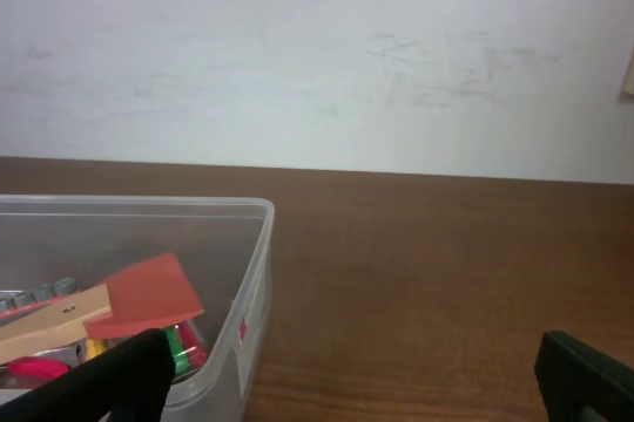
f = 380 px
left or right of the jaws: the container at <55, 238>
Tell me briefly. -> Left, that's it.
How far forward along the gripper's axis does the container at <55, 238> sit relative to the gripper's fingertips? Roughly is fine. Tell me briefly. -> The container at <55, 238>: 0.22 m.
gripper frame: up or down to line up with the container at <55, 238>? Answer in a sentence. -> Move down.
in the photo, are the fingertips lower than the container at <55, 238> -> Yes.
